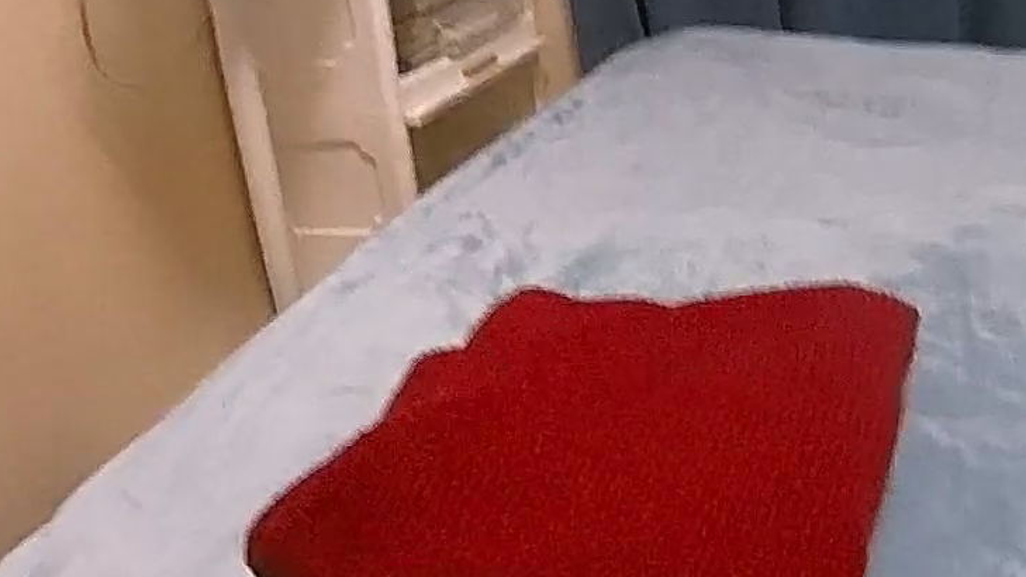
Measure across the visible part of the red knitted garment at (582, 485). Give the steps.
Physical size ≈ 24.3 cm
Edges: (353, 442), (869, 540)
Size in the image = √((869 − 353)² + (540 − 442)²) = 525 px
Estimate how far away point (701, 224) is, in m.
0.899
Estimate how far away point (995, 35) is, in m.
1.425
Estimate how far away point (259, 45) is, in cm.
124.4
